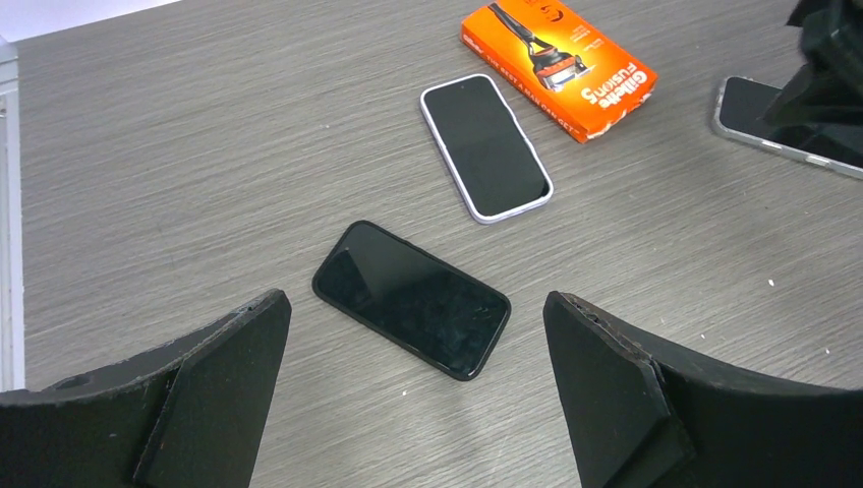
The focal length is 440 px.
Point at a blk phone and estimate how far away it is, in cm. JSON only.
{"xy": [439, 312], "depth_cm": 34.4}
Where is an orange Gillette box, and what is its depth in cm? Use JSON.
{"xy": [582, 78], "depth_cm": 42.0}
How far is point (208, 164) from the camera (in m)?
0.408
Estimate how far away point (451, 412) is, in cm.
32.5
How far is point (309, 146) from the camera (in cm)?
41.5
